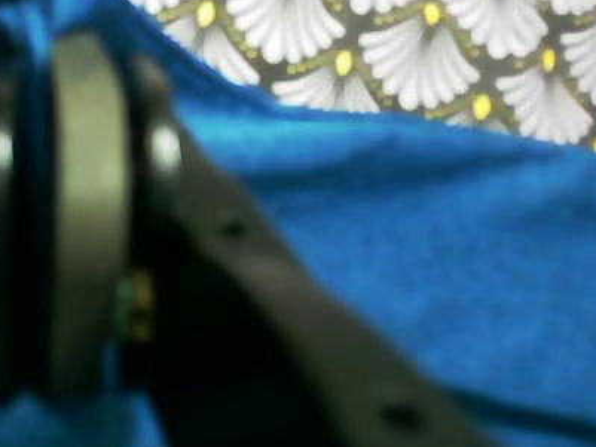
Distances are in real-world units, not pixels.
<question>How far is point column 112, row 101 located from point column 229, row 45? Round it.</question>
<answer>Just about 4 in.</answer>
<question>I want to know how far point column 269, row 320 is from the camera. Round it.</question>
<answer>Its depth is about 3 in.</answer>
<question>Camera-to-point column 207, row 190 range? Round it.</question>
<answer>4 in.</answer>
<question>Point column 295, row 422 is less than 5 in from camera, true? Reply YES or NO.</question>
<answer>YES.</answer>
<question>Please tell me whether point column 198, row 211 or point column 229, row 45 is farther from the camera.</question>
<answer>Point column 229, row 45 is further away.</answer>
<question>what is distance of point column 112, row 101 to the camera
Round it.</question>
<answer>Somewhere near 4 in.</answer>
